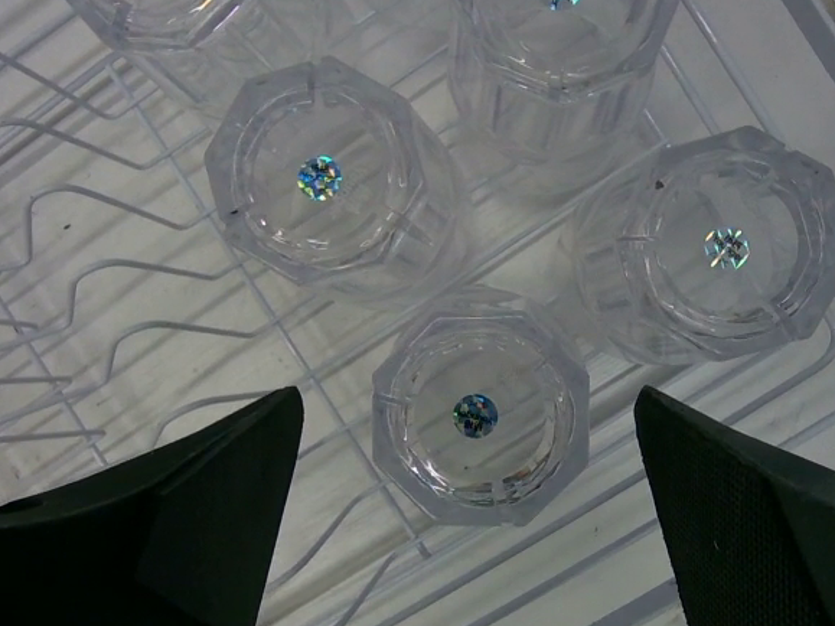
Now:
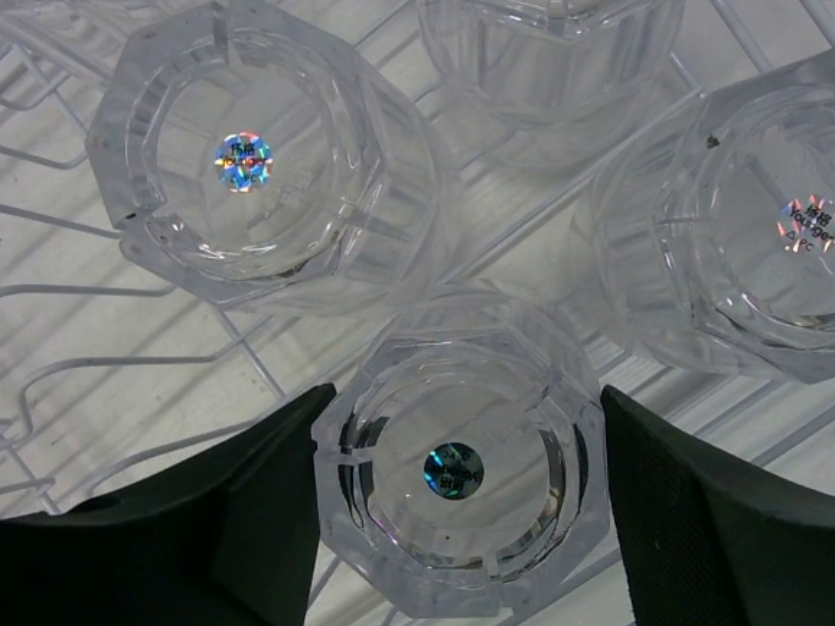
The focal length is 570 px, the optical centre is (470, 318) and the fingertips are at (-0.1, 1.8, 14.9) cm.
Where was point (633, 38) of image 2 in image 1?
[611, 105]
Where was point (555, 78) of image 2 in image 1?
[551, 129]
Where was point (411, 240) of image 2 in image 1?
[434, 245]
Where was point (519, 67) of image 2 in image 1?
[523, 117]
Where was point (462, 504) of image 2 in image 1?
[479, 441]
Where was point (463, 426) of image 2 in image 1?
[484, 383]
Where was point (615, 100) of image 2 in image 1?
[597, 146]
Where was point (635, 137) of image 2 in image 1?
[612, 175]
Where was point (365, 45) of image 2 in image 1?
[399, 85]
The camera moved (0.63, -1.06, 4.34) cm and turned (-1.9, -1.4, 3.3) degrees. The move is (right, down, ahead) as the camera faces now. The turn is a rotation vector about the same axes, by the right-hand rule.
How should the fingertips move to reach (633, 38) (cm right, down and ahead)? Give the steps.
Same point in image 1: (611, 105)
Lens distortion: small
Corrected for the turn = (611, 105) rotated by (1.9, 1.4, -3.3) degrees = (615, 73)
Parallax in y = 73 - 38 = 35 px
Pixels from centre = 73 - 318 = -245 px
Depth = (focal length * move down - pixels from centre * move ahead) / parallax = (570 * (-1.06) - (-245) * 4.34) / 35 = (-604.2 - (-1063.3)) / 35 = 459.1 / 35 = 13.1 cm
Right of the camera = (x - centre x) * depth / focal length = (633 - 470) * 13.1 / 570 = 3.7 cm
Down from the camera = (y - centre y) * depth / focal length = (38 - 318) * 13.1 / 570 = -6.4 cm
Offset = (right, down, depth) - fingertips = (3.7, -6.4, 13.1) - (-0.1, 1.8, 14.9) = (3.8, -8.2, -1.8) cm
Between the fingers? no
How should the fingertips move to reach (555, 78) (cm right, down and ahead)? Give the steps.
Same point in image 1: (551, 129)
Lens distortion: small
Corrected for the turn = (551, 129) rotated by (1.9, 1.4, -3.3) degrees = (555, 102)
Parallax in y = 102 - 78 = 24 px
Pixels from centre = 102 - 318 = -216 px
Depth = (focal length * move down - pixels from centre * move ahead) / parallax = (570 * (-1.06) - (-216) * 4.34) / 24 = (-604.2 - (-937.44)) / 24 = 333.24 / 24 = 13.9 cm
Right of the camera = (x - centre x) * depth / focal length = (555 - 470) * 13.9 / 570 = 2.1 cm
Down from the camera = (y - centre y) * depth / focal length = (78 - 318) * 13.9 / 570 = -5.9 cm
Offset = (right, down, depth) - fingertips = (2.1, -5.9, 13.9) - (-0.1, 1.8, 14.9) = (2.2, -7.7, -1.0) cm
Between the fingers? no
